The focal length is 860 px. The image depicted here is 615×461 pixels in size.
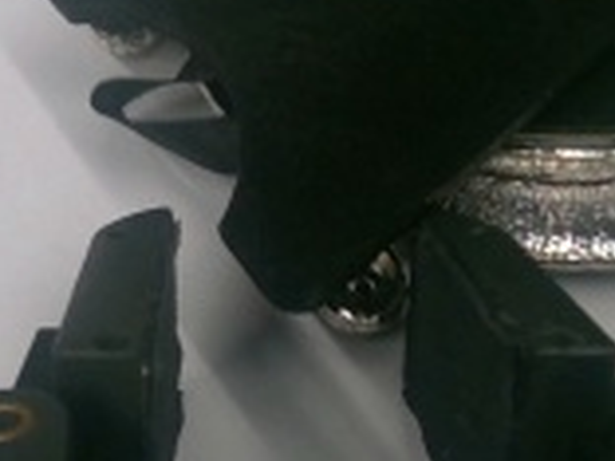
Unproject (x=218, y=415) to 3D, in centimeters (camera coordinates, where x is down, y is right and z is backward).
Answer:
(2.4, -1.2, -11.2)

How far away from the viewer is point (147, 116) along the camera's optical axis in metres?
0.113

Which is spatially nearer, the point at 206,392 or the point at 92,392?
the point at 92,392

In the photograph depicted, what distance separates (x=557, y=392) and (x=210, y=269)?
0.196ft

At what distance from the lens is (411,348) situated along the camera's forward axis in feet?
0.307

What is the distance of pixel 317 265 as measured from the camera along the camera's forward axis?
0.093m

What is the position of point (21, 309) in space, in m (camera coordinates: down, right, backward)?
(0.011, -0.041, -0.119)

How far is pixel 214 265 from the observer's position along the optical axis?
0.120 metres

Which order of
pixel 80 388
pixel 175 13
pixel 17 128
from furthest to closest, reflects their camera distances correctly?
pixel 17 128
pixel 175 13
pixel 80 388

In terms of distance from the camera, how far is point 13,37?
0.450ft

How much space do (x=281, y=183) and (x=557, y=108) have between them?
0.046m

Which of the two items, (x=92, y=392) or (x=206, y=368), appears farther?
(x=206, y=368)

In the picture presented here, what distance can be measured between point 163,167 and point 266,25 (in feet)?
0.118

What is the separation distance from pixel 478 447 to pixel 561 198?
49mm

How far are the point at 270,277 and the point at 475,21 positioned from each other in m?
0.047

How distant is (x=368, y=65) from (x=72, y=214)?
1.89 inches

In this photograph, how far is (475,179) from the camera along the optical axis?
0.340 feet

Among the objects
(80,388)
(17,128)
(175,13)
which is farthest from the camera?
(17,128)

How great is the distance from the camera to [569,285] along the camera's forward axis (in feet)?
0.375

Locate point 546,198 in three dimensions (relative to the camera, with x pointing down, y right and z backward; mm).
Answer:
(-4, 30, -114)

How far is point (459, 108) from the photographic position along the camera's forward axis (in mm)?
107

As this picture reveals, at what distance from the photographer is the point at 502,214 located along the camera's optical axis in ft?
0.339

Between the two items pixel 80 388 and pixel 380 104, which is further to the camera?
pixel 380 104
